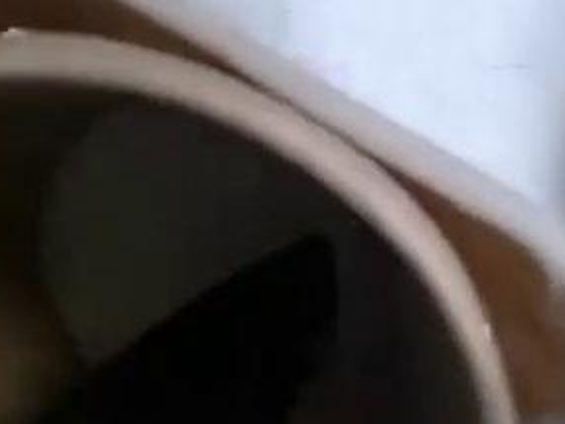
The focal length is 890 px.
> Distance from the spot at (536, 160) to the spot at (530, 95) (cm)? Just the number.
1.7
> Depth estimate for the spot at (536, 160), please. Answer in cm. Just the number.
23.4
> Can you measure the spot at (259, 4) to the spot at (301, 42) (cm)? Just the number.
1.5
